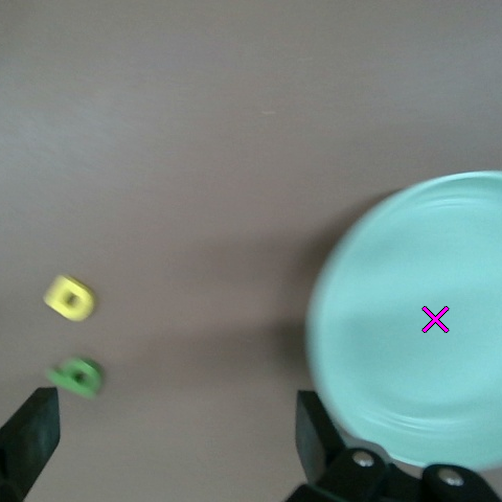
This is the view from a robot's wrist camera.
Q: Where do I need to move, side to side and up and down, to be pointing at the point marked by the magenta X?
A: 17 centimeters right / 0 centimeters up.
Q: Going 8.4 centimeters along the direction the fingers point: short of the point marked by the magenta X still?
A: Yes.
